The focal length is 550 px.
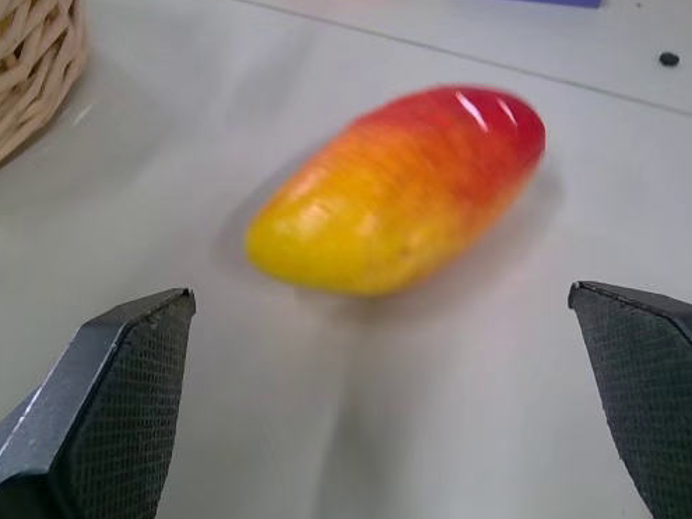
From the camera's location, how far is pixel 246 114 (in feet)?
0.825

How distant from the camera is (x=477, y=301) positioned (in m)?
0.192

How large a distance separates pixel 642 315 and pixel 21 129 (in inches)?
8.79

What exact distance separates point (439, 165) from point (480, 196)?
18 millimetres

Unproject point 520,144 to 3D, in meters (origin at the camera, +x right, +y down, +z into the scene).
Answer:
(0.059, -0.038, 0.189)

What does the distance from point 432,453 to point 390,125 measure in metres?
0.100

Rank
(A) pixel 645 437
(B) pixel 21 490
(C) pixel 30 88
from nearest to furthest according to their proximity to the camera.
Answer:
(B) pixel 21 490 < (A) pixel 645 437 < (C) pixel 30 88

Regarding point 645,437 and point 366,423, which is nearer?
point 645,437

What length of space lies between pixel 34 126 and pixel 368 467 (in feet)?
0.603

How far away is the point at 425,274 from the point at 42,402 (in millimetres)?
125

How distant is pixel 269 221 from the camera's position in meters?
0.161

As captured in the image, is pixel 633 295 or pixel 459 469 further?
pixel 459 469

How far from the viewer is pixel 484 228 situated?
7.18 inches

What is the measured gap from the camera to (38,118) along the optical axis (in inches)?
8.61

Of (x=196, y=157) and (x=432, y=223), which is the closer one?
(x=432, y=223)

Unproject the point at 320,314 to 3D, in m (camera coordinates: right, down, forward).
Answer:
(-0.008, 0.018, 0.183)

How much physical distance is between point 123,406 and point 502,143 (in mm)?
150

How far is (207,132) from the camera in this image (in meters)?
0.242

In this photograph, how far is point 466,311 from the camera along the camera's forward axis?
189 millimetres

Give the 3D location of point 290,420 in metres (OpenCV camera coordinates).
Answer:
(-0.016, 0.046, 0.156)

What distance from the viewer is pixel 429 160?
16.7 centimetres

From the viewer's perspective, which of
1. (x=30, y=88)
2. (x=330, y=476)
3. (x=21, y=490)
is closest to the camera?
(x=21, y=490)

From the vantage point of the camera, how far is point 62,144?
0.769 feet
